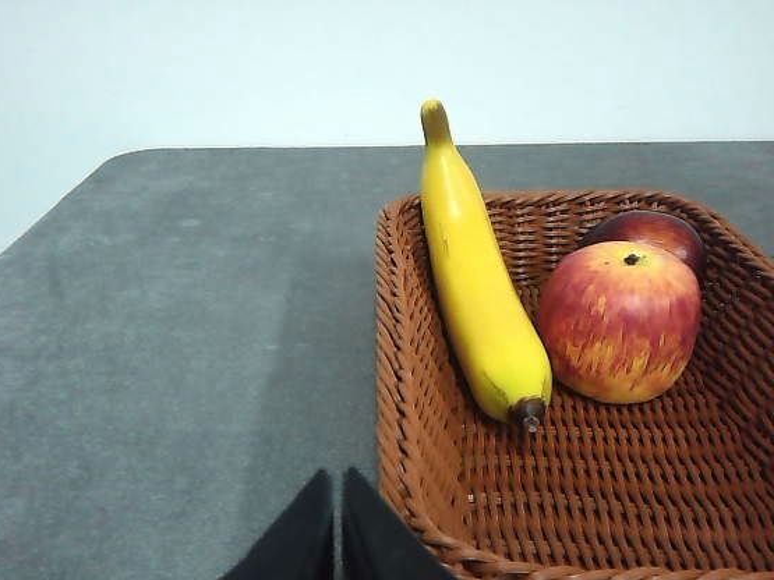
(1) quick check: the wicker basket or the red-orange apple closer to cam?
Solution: The wicker basket.
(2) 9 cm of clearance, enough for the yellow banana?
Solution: Yes.
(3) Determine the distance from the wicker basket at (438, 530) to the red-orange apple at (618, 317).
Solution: 14.4 cm.
